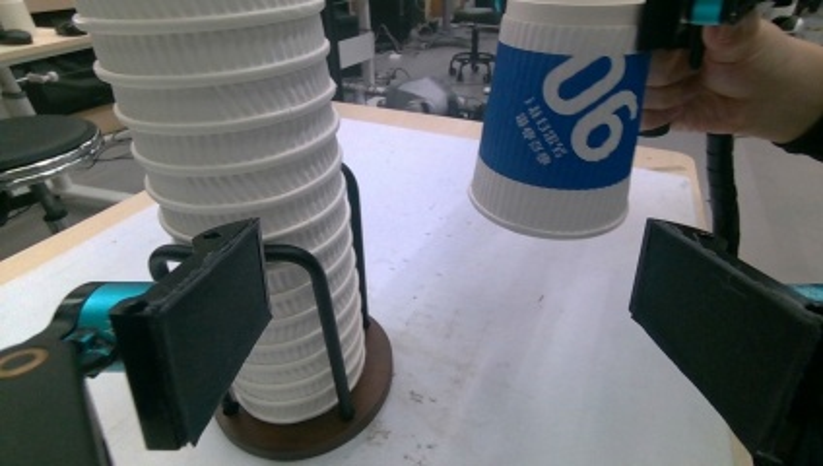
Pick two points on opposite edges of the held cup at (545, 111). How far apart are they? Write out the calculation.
True span ≈ 6.2 cm
Opposite edges: (487, 102), (638, 126)
Span in the image = √((638 - 487)² + (126 - 102)²) = 153 px
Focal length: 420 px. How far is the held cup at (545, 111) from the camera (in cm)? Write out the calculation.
Distance from the camera = focal length × true span / span in the image = 420 × 6.2 / 153 = 17.0 cm
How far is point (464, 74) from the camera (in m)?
3.07
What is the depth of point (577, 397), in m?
0.25
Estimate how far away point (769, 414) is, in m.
0.06
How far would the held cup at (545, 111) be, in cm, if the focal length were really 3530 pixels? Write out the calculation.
Distance from the camera = focal length × true span / span in the image = 3530 × 6.2 / 153 = 143.0 cm
